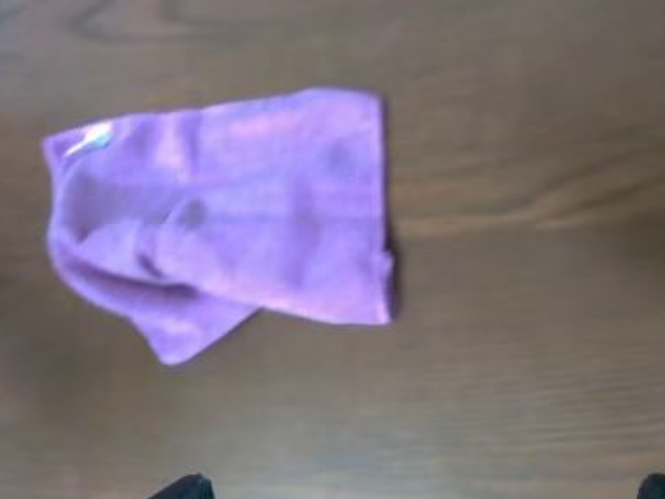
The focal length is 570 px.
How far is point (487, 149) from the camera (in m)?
0.40
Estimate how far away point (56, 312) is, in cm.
43.4
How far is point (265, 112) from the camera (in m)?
0.44
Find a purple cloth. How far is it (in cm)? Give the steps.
Location: (219, 216)
Endpoints: (51, 253), (382, 206)
Apparent size = sqrt((382 - 51)**2 + (253 - 206)**2) = 334 px
Real size ~ 24.0 cm
Depth = focal length * real size / apparent size = 570 * 24.0 / 334 = 41.0 cm
